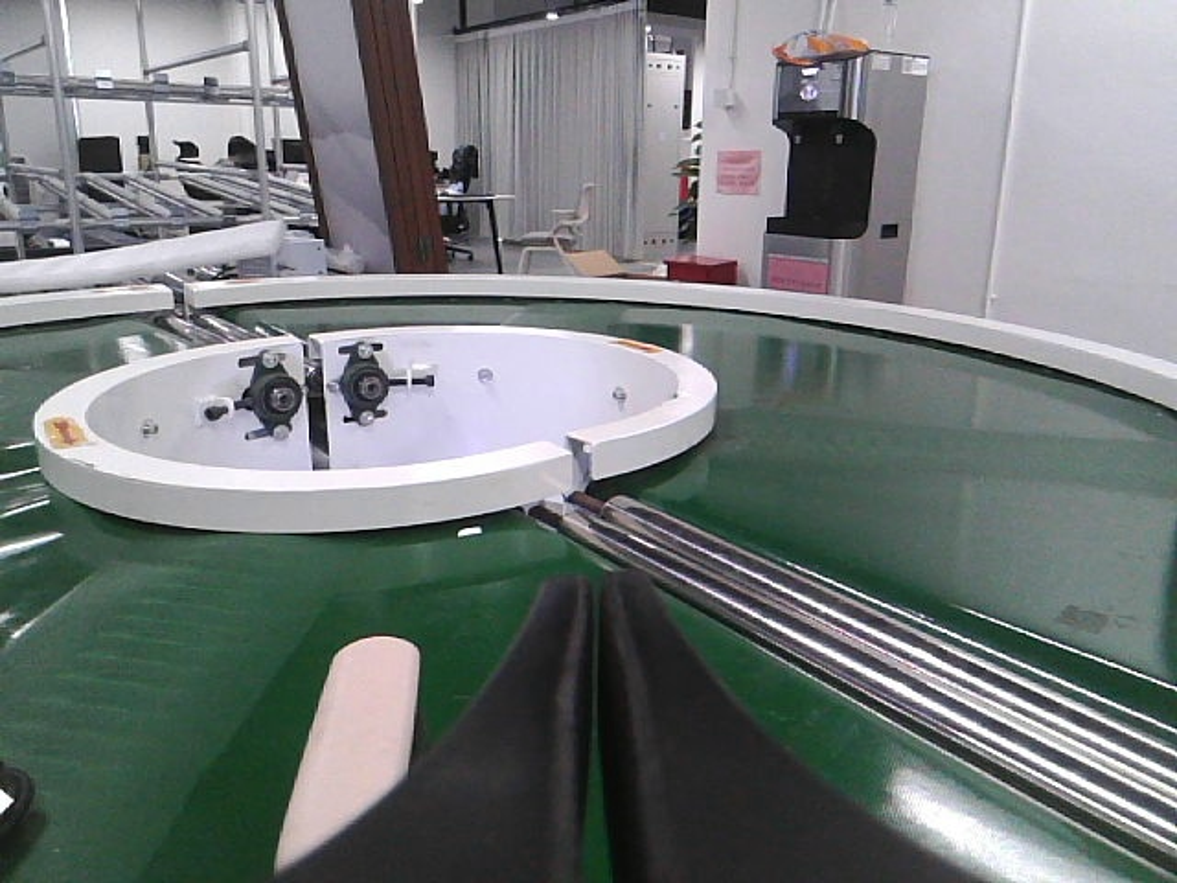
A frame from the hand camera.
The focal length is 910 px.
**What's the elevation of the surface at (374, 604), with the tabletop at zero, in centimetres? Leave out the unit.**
0.0

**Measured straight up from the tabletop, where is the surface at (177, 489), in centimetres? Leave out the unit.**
3.3

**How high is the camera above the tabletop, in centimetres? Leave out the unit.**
26.3

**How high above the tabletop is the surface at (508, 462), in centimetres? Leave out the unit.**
3.9

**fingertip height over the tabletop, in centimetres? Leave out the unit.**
20.1

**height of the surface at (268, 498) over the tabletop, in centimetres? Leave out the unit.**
3.0

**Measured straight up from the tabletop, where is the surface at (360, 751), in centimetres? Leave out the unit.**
5.7

